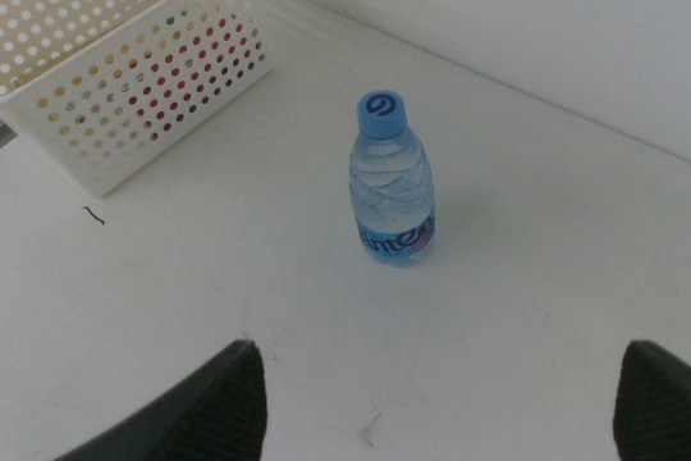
the bottle L/R of the fingertips: Left.
the bottle depth along approach from the gripper tips: 287 mm.
